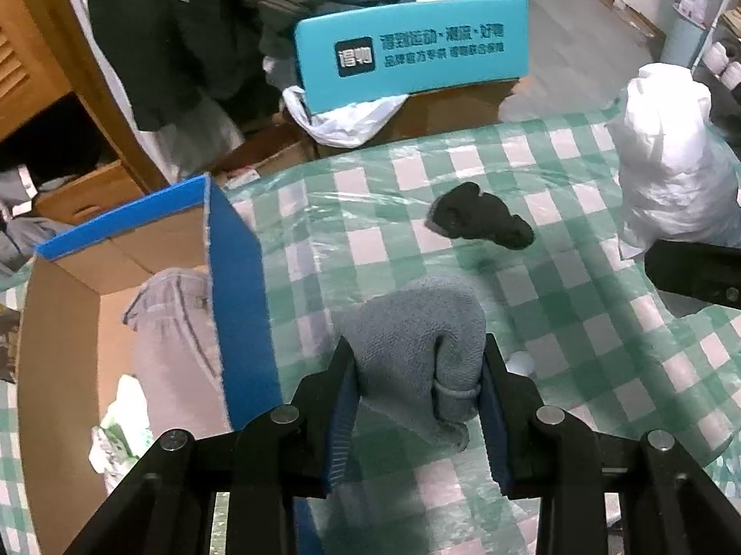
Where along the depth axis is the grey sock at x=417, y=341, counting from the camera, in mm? 95
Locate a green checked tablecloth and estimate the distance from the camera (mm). x=596, y=323, 313 mm
